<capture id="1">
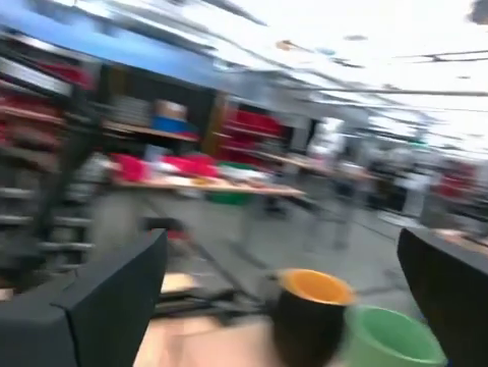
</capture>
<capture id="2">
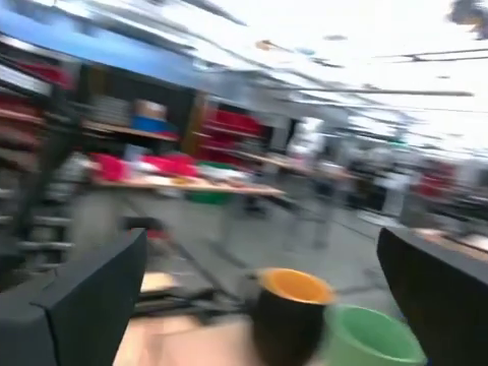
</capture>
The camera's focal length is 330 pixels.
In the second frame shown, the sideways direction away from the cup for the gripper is left.
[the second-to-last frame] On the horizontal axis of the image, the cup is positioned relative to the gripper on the right.
